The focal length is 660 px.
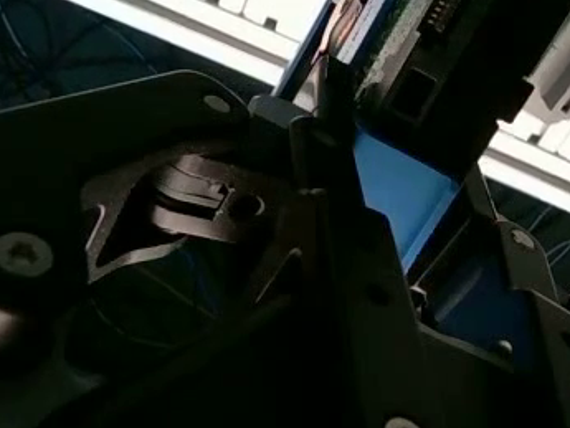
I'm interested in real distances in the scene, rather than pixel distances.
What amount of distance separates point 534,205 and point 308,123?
4.794ft

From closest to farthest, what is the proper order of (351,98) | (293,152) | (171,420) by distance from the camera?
(171,420) → (293,152) → (351,98)

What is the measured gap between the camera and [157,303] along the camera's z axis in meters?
1.69

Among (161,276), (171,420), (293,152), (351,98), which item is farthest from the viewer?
(161,276)

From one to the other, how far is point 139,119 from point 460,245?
0.220 ft

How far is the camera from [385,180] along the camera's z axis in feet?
0.41

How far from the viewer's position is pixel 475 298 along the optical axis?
117 millimetres

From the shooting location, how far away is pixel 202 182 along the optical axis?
0.11 metres

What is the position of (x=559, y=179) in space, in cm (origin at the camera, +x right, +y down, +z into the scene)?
(20.1, -2.5, 46.4)

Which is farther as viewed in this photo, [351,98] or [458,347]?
[351,98]

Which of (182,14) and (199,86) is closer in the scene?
(199,86)

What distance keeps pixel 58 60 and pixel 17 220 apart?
144.0 cm

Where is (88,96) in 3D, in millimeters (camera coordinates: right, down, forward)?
(-30, -18, 100)

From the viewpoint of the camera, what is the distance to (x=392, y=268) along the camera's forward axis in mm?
91

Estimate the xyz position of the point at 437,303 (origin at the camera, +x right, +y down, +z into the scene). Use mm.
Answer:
(30, 18, 129)

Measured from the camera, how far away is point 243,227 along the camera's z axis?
113 mm

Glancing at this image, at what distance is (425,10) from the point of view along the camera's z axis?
0.388 ft

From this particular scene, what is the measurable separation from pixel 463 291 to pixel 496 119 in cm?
3.3

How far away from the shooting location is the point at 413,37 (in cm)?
12.0

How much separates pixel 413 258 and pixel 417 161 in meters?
0.02

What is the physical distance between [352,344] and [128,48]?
1.39m

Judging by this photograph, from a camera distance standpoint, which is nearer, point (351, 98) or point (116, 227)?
point (116, 227)

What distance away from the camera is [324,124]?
121mm
